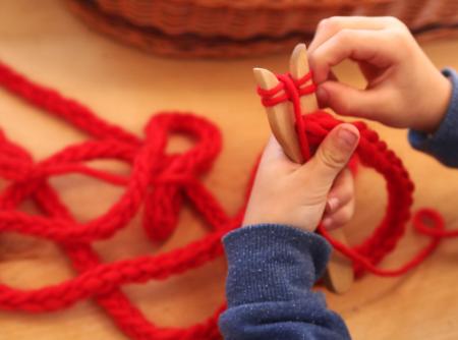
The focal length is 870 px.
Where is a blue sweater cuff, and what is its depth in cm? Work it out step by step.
Location: (273, 263)
Edge pixels: (228, 272), (330, 250)
Size in the image = sqrt((330 - 228)^2 + (272 - 250)^2) = 104 px
Physical size: about 7.2 cm
Distance from the camera = focal length * physical size / size in the image = 870 * 7.2 / 104 = 60.2 cm
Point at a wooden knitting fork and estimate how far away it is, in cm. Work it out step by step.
Location: (292, 150)
Edge pixels: (294, 48), (343, 292)
Size in the image = sqrt((343 - 294)^2 + (292 - 48)^2) = 249 px
Physical size: about 17.0 cm
Distance from the camera = focal length * physical size / size in the image = 870 * 17.0 / 249 = 59.4 cm
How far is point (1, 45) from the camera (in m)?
0.822
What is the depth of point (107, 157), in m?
0.745
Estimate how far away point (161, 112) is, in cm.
77.5
